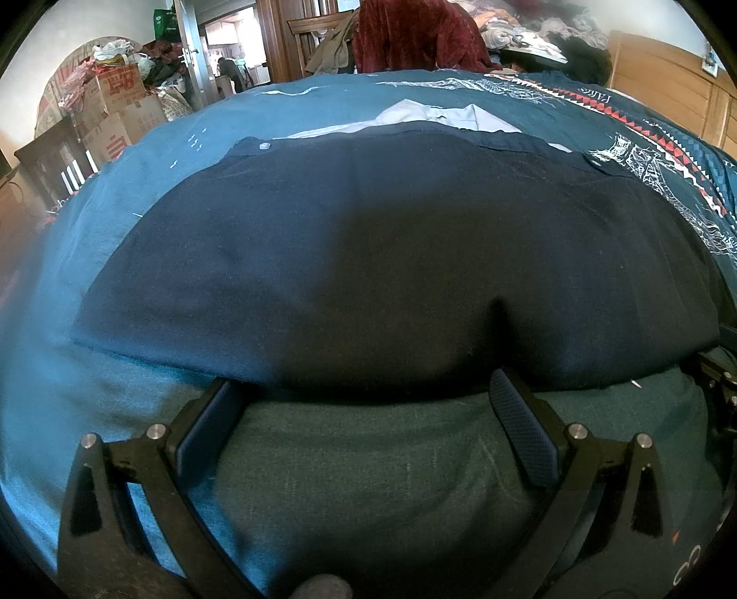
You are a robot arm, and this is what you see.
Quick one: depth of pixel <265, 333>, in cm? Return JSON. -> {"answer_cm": 9.5}
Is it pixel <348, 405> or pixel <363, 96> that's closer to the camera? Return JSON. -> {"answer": "pixel <348, 405>"}
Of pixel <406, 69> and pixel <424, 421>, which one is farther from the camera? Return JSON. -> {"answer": "pixel <406, 69>"}
